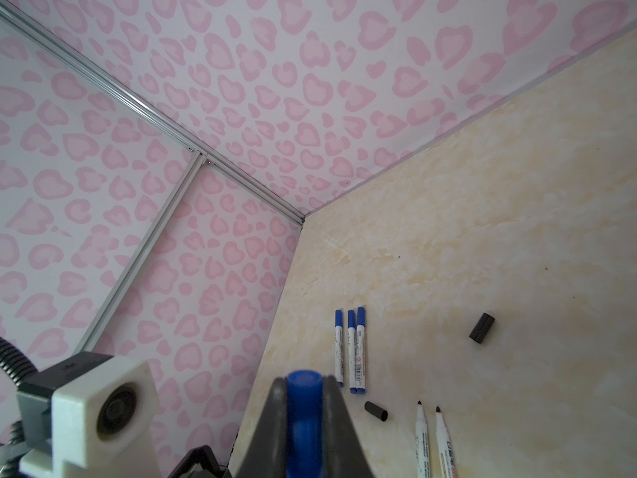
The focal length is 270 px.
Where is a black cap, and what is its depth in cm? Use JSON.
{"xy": [483, 326], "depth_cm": 32.4}
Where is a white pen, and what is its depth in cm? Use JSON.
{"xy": [443, 439], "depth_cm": 30.4}
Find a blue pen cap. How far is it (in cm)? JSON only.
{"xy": [302, 381], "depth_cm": 8.8}
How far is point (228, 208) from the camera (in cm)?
87.8
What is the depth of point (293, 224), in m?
1.01
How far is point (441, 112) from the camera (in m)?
0.55
